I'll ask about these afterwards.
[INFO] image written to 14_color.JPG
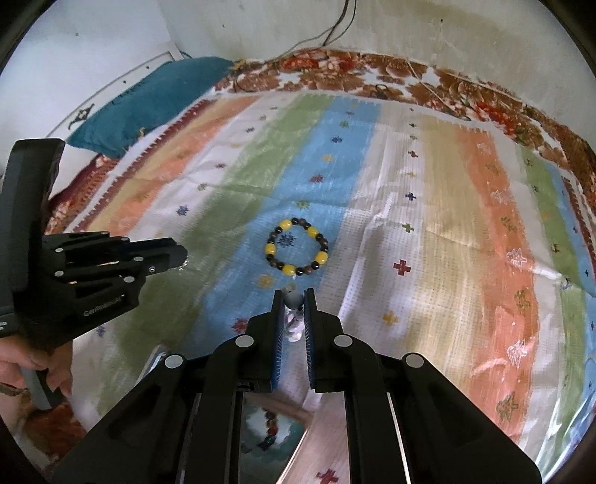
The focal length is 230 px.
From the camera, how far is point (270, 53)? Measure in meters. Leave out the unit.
0.696

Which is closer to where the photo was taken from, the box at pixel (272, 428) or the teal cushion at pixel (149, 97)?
box

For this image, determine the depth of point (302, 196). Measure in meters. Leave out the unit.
0.321

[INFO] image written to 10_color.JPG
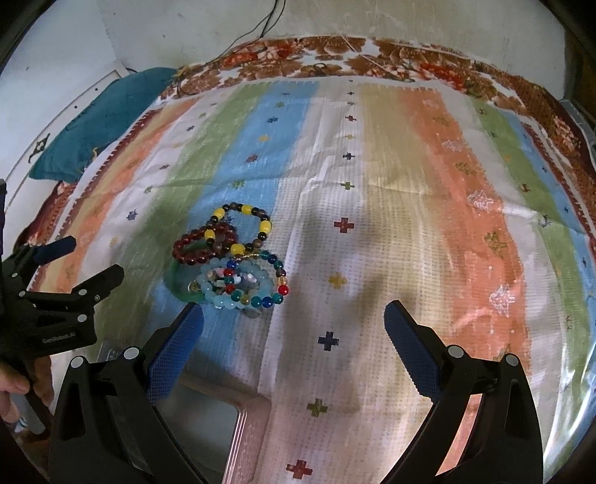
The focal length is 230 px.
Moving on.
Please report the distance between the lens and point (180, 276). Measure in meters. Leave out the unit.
0.236

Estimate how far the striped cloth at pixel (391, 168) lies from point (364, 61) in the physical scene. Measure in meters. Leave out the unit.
0.500

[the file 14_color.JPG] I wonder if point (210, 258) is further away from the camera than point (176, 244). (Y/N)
Y

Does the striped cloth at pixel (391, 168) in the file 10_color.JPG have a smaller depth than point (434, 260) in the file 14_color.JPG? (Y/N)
N

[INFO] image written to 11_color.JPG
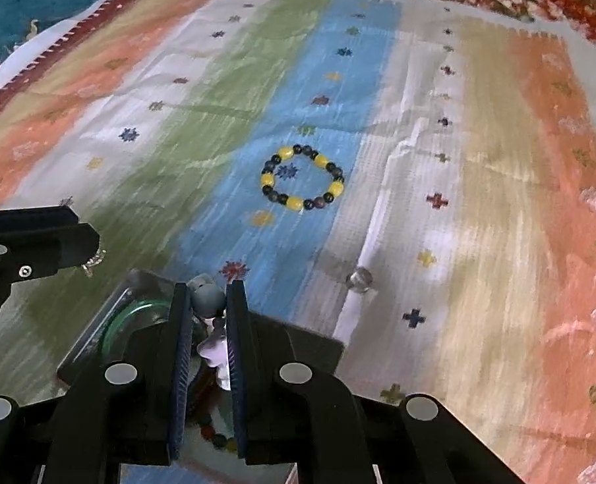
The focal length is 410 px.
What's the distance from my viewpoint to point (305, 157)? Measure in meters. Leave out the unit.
0.387

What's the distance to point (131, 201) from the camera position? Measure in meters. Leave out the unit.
0.354

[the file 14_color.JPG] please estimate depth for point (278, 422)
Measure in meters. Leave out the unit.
0.165

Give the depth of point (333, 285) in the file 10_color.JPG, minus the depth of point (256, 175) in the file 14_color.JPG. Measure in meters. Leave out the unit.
-0.160

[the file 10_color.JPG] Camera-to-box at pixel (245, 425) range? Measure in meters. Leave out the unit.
0.104

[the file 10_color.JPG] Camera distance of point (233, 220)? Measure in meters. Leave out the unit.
0.266

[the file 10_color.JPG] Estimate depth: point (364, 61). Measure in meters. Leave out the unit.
0.495

